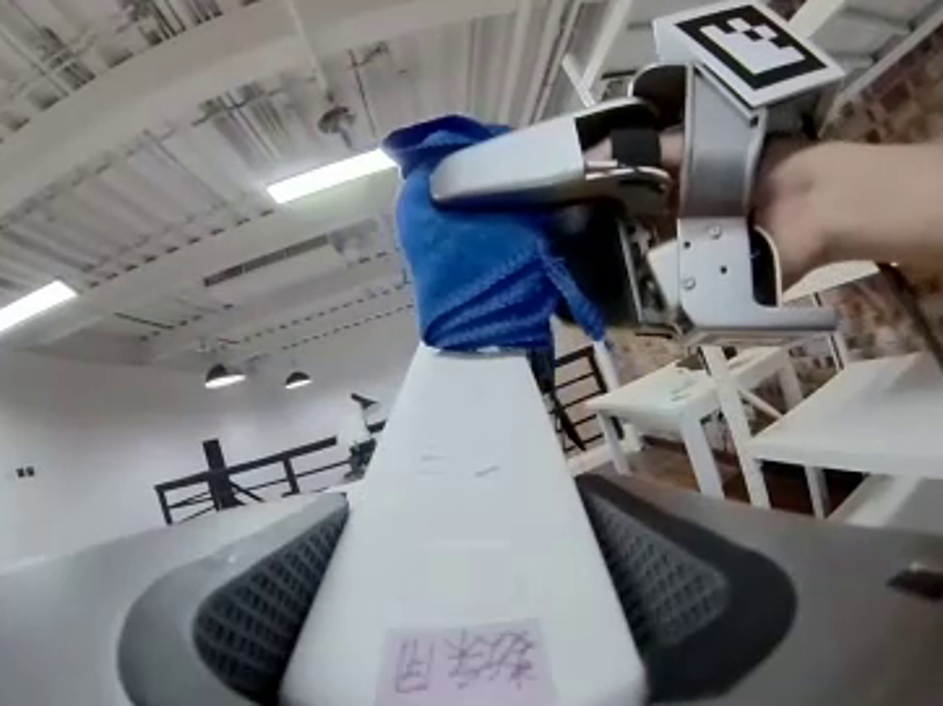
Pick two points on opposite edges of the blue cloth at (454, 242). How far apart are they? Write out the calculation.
Actual span: about 6.9 cm
Edges: (405, 254), (547, 222)
Span in the image = sqrt((547 - 405)^2 + (254 - 222)^2) = 146 px
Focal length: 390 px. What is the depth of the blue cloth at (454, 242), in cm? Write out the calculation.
Depth = focal length * actual span / span in the image = 390 * 6.9 / 146 = 18.4 cm
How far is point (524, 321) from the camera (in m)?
0.174
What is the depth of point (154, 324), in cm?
390.9
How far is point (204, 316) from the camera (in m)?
4.139
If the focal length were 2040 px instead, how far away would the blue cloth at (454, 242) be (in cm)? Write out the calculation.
Depth = focal length * actual span / span in the image = 2040 * 6.9 / 146 = 96.4 cm
